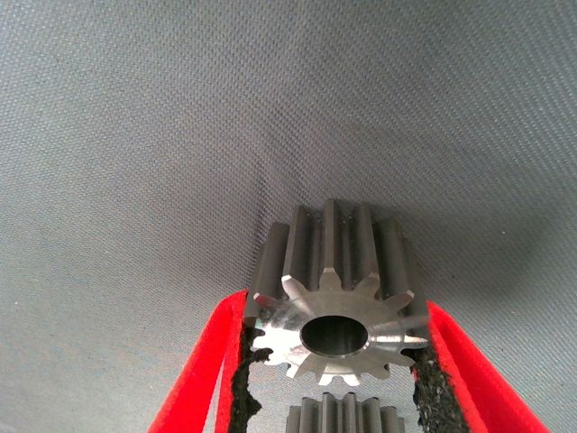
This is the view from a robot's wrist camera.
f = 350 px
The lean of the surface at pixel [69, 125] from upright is 90°.
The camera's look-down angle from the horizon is 54°.
